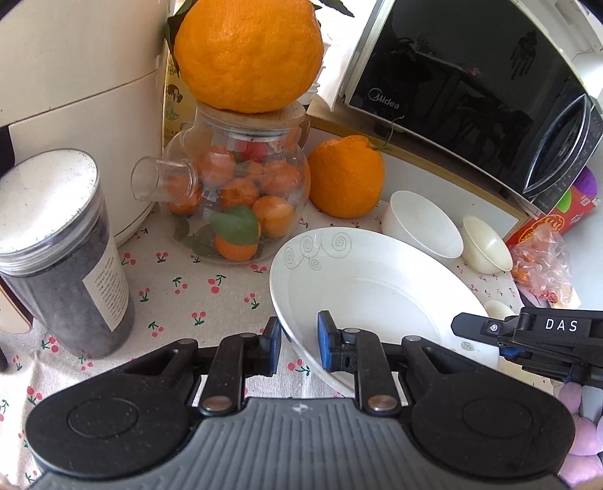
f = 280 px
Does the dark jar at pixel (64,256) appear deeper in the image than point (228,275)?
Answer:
no
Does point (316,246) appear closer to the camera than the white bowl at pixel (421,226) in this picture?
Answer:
yes
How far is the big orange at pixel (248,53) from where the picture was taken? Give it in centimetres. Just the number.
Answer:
11.1
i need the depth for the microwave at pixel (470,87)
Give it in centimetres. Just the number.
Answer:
24.0
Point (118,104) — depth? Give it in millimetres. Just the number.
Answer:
120
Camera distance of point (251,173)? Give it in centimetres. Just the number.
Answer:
19.9
